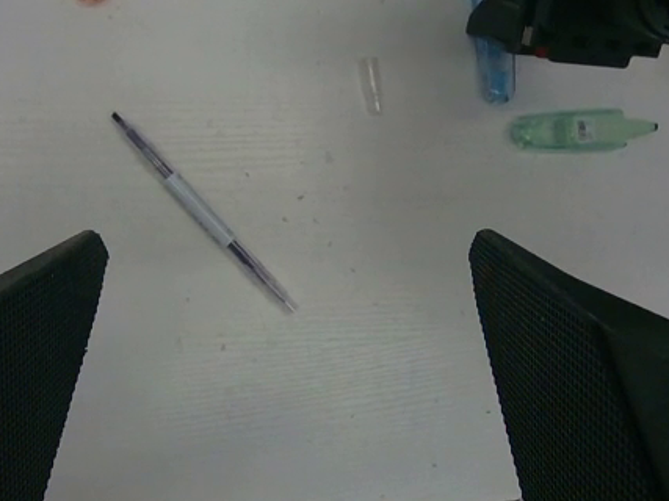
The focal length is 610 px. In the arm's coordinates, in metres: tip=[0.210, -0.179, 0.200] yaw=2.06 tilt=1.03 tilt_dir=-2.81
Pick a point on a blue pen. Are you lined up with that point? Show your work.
Blue pen: pixel (497, 66)
Going straight down, the gripper lands at: (204, 279)
Error right in the picture: about 0.177 m
Error up in the picture: about 0.133 m
Picture right, in the arm's axes = (cos(yaw), sin(yaw)) = (cos(2.06), sin(2.06)) = (-0.470, 0.883)
Picture up, in the arm's axes = (-sin(yaw), cos(yaw)) = (-0.883, -0.470)
Move = error right * picture right + error up * picture up = 0.177 * (-0.470, 0.883) + 0.133 * (-0.883, -0.470) = (-0.201, 0.094) m
New position = tip + move = (0.210, -0.179) + (-0.201, 0.094) = (0.009, -0.085) m
Length of the move = sqrt((-0.201)^2 + 0.094^2) = 0.222 m
Lined up (within 0.02 m)? 0.222 >= 0.02, so no
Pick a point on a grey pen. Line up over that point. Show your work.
Grey pen: pixel (187, 196)
Going straight down, the gripper lands at: (204, 279)
Error right in the picture: about -0.011 m
Error up in the picture: about 0.045 m
Picture right, in the arm's axes = (cos(yaw), sin(yaw)) = (cos(2.06), sin(2.06)) = (-0.470, 0.883)
Picture up, in the arm's axes = (-sin(yaw), cos(yaw)) = (-0.883, -0.470)
Move = error right * picture right + error up * picture up = -0.011 * (-0.470, 0.883) + 0.045 * (-0.883, -0.470) = (-0.035, -0.031) m
New position = tip + move = (0.210, -0.179) + (-0.035, -0.031) = (0.175, -0.210) m
Length of the move = sqrt((-0.035)^2 + (-0.031)^2) = 0.047 m
Already lined up (within 0.02 m)? 0.047 >= 0.02, so no
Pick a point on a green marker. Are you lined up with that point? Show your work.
Green marker: pixel (580, 132)
Going straight down, the gripper lands at: (204, 279)
Error right in the picture: about 0.234 m
Error up in the picture: about 0.094 m
Picture right, in the arm's axes = (cos(yaw), sin(yaw)) = (cos(2.06), sin(2.06)) = (-0.470, 0.883)
Picture up, in the arm's axes = (-sin(yaw), cos(yaw)) = (-0.883, -0.470)
Move = error right * picture right + error up * picture up = 0.234 * (-0.470, 0.883) + 0.094 * (-0.883, -0.470) = (-0.193, 0.162) m
New position = tip + move = (0.210, -0.179) + (-0.193, 0.162) = (0.017, -0.017) m
Length of the move = sqrt((-0.193)^2 + 0.162^2) = 0.252 m
Lined up (within 0.02 m)? 0.252 >= 0.02, so no
